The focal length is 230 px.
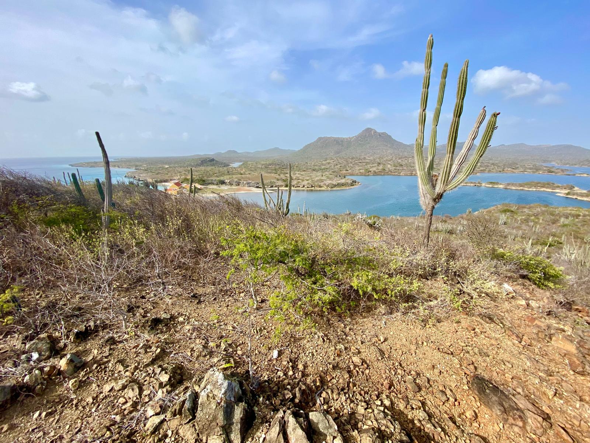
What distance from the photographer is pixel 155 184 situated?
15398mm

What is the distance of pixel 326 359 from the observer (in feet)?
7.98

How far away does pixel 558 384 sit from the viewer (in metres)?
2.29

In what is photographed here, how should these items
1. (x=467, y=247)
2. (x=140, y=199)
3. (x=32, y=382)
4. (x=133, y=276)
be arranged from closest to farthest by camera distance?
(x=32, y=382)
(x=133, y=276)
(x=467, y=247)
(x=140, y=199)

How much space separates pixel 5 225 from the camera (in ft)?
13.4

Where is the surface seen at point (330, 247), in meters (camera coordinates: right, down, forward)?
(0.55, 0.42, 3.69)

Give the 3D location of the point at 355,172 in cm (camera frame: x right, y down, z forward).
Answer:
(1420, -1153, 5484)

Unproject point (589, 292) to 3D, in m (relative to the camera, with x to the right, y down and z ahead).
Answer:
(4.81, 1.16, 3.83)

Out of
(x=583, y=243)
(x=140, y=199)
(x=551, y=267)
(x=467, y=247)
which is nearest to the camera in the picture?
(x=551, y=267)

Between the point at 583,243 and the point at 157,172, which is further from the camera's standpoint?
the point at 157,172

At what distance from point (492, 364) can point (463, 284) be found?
1585mm

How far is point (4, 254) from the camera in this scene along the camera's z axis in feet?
10.4

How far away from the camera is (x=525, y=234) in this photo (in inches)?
519

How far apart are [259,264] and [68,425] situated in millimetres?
2117

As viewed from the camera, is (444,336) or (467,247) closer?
(444,336)

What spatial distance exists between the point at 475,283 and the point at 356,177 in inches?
1808

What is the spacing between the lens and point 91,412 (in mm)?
1803

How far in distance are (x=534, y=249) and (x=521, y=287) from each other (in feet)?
15.5

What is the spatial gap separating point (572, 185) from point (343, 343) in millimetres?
55640

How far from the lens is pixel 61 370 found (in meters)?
2.08

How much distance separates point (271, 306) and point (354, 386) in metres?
1.27

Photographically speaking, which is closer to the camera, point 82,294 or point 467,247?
point 82,294

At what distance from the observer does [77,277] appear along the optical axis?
289 centimetres
